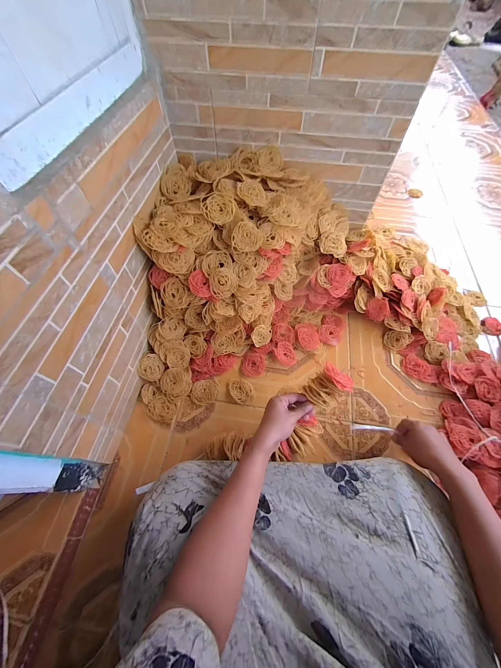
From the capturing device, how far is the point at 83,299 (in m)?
0.38

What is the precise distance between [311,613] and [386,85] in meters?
0.85

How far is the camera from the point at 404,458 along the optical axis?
52.1 cm

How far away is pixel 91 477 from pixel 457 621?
0.60 metres

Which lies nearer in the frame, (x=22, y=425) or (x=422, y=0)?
(x=22, y=425)

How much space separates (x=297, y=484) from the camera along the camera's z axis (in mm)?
439

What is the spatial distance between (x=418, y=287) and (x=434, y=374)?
23.2 cm

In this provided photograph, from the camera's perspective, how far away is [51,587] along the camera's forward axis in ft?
1.37

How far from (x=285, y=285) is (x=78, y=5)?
1.737ft

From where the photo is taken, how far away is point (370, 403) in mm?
593

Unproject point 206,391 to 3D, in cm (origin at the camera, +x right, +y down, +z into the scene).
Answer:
(-10.5, 13.7, 60.1)

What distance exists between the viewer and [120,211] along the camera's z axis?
43.5cm

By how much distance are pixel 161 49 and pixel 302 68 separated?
0.864 feet

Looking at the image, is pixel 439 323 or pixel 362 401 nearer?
pixel 362 401

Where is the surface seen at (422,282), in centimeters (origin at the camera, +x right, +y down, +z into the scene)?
(46.4, -13.8, 67.7)

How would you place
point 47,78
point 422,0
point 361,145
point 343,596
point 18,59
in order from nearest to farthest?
point 18,59
point 47,78
point 343,596
point 422,0
point 361,145

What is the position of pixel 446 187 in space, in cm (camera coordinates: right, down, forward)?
(83.9, -62.9, 107.6)

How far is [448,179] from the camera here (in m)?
1.10

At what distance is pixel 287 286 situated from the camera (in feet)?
2.04

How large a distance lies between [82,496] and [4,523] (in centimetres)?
13.3

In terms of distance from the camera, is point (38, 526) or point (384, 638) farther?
point (38, 526)

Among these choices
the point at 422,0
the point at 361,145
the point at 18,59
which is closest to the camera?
the point at 18,59

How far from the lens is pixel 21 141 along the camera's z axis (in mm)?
281
